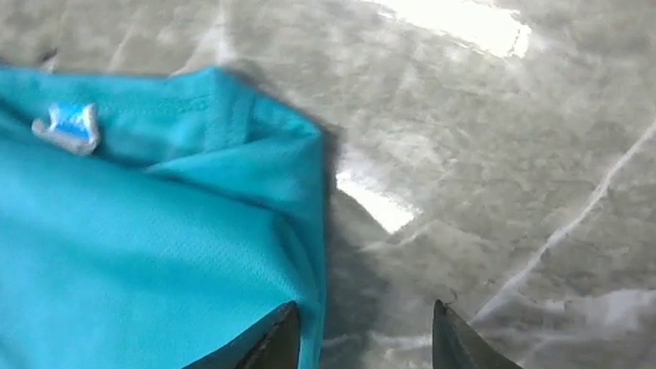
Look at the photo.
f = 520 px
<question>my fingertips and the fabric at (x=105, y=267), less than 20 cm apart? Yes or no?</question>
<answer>Yes</answer>
